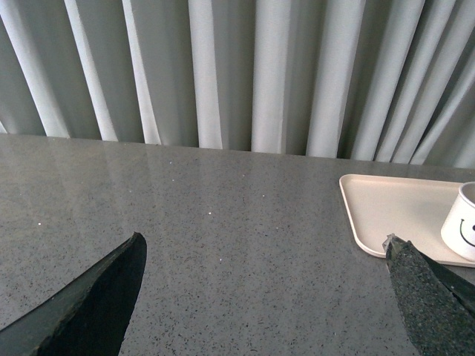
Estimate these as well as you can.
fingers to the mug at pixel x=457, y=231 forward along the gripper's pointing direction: 24.9 cm
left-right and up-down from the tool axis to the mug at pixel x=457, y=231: right: 30.6 cm, down: 20.0 cm
